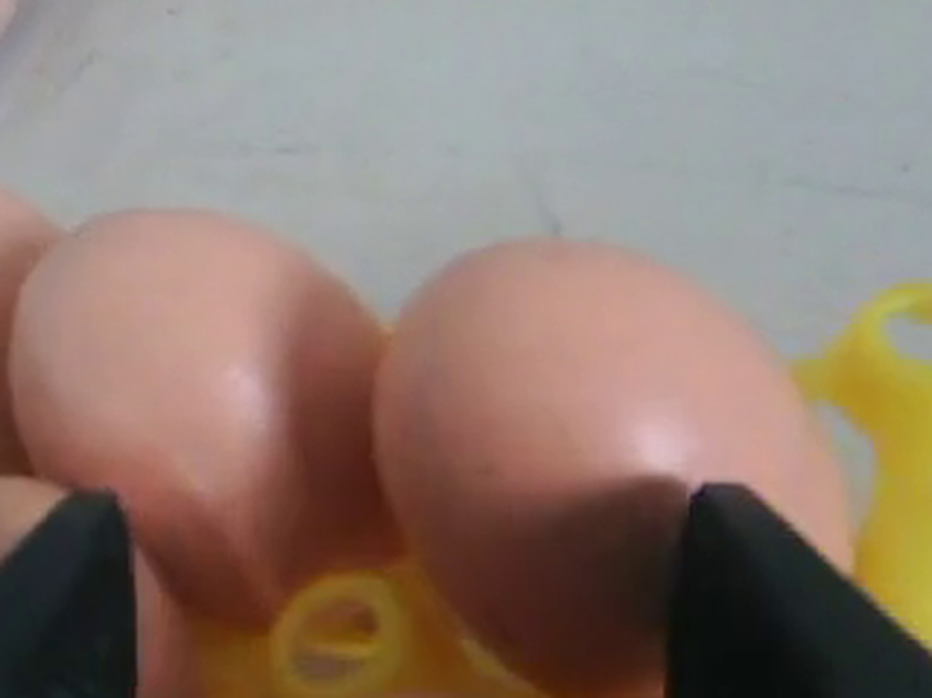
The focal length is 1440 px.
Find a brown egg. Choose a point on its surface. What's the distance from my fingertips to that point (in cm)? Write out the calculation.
Where the fingertips would meet: pixel (395, 590), depth ≈ 12.0 cm
Brown egg: pixel (565, 389), depth ≈ 13.1 cm
Forward = object depth - fingertip depth = 13.1 - 12.0 = 1.1 cm
Right of the fingertips ≈ 1.5 cm
Down from the fingertips ≈ -1.5 cm
Straight-line distance = sqrt(forward^2 + right^2 + down^2) = sqrt(1.1^2 + 1.5^2 + (-1.5)^2) = 2.4 cm
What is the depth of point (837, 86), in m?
0.240
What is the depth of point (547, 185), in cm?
24.8
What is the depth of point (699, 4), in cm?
26.6
